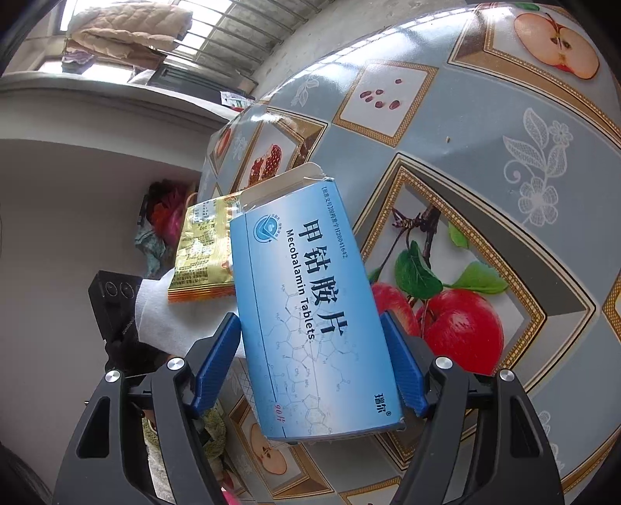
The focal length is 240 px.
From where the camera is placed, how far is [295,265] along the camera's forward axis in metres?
0.11

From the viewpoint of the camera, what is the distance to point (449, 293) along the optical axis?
97mm

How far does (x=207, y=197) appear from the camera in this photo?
38.2 cm

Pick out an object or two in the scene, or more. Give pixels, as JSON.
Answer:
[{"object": "folded quilt", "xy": [132, 27]}]

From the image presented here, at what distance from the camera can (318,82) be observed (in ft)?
0.61

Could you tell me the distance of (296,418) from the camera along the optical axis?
0.287 ft

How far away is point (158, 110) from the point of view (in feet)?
2.75

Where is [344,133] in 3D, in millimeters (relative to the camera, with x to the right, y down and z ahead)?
(26, -90, 157)

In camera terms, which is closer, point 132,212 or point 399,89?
point 399,89

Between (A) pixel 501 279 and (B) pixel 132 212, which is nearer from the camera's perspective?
(A) pixel 501 279

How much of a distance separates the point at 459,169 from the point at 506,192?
27mm

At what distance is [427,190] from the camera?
10.9cm

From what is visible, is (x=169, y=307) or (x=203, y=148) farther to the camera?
(x=203, y=148)

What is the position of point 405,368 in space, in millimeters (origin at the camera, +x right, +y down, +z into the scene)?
(36, 41, 77)

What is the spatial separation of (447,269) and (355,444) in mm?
123

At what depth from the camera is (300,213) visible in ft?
0.40

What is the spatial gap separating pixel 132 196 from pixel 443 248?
1.46m

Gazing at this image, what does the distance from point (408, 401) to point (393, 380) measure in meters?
0.01
